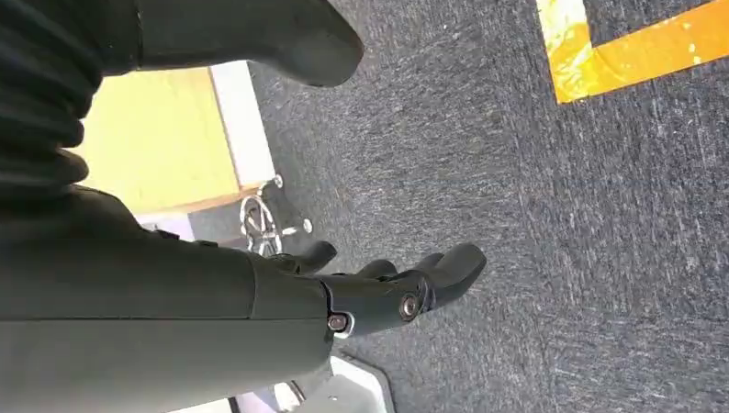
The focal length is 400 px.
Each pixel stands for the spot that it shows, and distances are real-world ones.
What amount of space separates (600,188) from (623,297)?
0.16 m

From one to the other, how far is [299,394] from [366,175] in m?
1.04

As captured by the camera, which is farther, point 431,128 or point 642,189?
point 431,128

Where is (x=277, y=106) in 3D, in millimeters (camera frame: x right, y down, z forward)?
(-261, -303, 1206)

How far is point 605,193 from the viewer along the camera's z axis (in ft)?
1.78

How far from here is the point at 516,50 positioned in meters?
0.60

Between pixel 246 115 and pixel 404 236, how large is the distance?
2.533 feet

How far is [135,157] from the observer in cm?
123.3

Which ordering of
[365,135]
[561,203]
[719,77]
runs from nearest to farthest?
[719,77] < [561,203] < [365,135]

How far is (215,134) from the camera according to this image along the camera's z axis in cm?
136.5

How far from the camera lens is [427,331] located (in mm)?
924

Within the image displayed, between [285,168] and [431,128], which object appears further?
[285,168]

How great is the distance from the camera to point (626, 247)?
0.54 meters

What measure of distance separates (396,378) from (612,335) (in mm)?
625

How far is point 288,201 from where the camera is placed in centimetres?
128.5

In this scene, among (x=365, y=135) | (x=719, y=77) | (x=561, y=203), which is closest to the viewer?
(x=719, y=77)

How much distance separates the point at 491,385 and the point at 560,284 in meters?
0.30

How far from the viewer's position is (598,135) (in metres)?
0.53

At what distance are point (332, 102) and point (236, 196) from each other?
2.037ft

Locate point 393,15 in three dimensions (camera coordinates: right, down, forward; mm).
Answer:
(57, -372, 774)

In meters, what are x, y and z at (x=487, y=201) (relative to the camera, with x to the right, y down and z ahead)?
(0.219, -0.009, 0.705)

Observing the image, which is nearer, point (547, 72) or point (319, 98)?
point (547, 72)

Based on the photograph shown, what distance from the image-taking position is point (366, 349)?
3.754 ft
